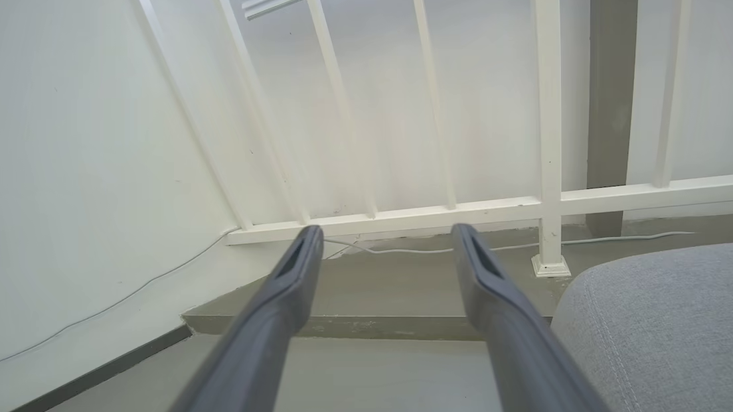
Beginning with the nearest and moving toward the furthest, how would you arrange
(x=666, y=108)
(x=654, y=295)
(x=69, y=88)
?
(x=654, y=295) < (x=666, y=108) < (x=69, y=88)

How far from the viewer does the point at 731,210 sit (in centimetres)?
70.8

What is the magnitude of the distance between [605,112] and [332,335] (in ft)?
2.704

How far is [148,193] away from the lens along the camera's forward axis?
2.719 ft

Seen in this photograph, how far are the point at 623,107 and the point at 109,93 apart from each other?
116.3cm

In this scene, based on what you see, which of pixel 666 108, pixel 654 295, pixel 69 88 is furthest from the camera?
pixel 69 88

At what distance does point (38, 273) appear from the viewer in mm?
758

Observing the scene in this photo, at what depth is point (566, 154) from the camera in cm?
82.9

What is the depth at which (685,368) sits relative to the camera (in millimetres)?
228

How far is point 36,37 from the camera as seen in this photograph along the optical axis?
0.657 meters

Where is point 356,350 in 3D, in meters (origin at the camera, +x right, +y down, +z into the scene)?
(-0.022, 0.338, 0.749)

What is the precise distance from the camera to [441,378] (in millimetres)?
630

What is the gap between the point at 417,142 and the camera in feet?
3.013

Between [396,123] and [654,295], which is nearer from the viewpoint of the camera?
[654,295]

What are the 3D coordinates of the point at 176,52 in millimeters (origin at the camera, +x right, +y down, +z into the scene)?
(-459, -372, 780)

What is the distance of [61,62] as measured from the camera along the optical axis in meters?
0.687

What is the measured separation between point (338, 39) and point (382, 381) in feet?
2.721

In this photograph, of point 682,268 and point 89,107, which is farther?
point 89,107

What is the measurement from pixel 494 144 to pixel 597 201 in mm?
315

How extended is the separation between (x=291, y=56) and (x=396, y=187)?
0.474 m

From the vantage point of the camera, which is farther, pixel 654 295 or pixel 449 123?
pixel 449 123

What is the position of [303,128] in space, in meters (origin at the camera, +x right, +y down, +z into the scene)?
(-0.188, -0.230, 0.967)

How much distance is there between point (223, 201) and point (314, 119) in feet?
1.140
